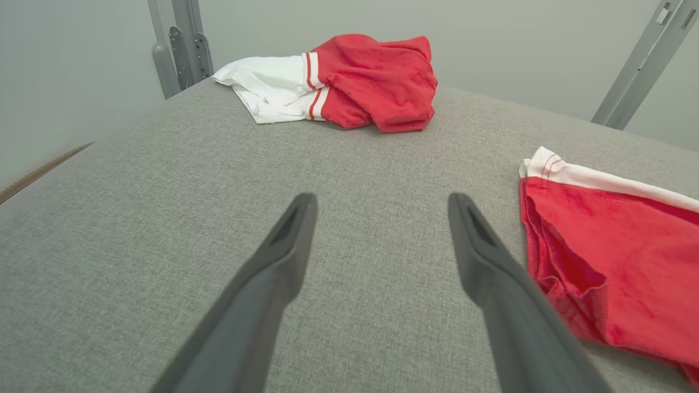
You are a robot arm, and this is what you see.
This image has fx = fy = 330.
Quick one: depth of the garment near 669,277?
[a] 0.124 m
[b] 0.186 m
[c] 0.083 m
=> [b]
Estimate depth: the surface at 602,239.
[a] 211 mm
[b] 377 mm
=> [a]
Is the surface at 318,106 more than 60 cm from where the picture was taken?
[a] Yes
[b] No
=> [b]
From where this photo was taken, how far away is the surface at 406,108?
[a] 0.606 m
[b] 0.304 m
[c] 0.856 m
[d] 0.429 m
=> [b]
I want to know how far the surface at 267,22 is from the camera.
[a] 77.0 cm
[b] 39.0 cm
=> [a]
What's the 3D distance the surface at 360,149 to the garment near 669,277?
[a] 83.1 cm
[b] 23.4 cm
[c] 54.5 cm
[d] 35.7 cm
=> [b]
